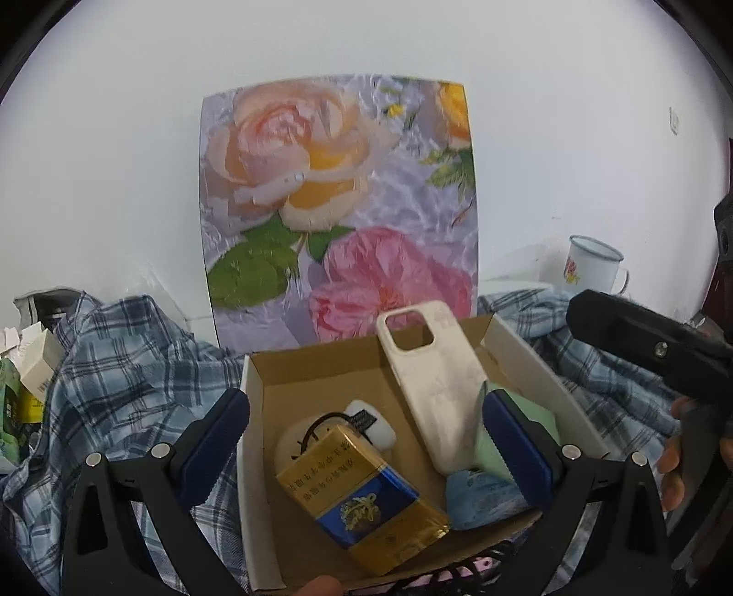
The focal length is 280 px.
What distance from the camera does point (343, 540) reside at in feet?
0.374

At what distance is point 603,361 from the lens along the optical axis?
0.227m

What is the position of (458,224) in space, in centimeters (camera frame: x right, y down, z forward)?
(9.9, -9.2, 28.3)

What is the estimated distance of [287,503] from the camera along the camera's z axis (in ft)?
0.504

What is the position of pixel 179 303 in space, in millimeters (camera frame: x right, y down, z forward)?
(-274, -9, 348)

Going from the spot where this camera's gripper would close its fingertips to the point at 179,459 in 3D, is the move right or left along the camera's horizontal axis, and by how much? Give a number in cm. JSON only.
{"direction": "left", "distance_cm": 5.5}

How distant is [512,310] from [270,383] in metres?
0.288

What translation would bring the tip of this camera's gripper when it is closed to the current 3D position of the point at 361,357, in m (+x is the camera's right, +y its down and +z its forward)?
(-0.005, 0.008, 0.119)

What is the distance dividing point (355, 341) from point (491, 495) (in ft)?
0.532

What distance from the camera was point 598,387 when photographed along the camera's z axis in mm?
212

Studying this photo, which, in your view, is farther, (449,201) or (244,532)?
(449,201)

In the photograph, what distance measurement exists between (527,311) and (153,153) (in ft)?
1.649

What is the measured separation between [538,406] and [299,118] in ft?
1.131

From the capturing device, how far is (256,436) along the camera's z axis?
18.1cm

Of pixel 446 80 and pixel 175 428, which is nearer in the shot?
pixel 175 428

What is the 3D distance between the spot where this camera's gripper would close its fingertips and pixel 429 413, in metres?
0.087

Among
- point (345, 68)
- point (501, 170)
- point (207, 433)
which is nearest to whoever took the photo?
point (207, 433)

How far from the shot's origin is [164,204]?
0.897 feet

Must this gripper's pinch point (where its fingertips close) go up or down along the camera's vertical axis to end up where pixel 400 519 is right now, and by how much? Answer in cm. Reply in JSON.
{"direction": "down", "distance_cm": 7.4}

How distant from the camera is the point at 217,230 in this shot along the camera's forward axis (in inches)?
9.92

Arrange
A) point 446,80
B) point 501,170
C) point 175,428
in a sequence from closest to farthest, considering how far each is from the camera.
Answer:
point 175,428 < point 446,80 < point 501,170

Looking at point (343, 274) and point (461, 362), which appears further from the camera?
point (343, 274)

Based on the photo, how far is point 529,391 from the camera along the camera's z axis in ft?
0.722

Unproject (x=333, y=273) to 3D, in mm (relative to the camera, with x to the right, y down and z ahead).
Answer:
(-33, -36, 280)

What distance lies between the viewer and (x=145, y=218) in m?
0.274

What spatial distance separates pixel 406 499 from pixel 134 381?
0.867ft

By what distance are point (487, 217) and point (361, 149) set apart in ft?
0.772
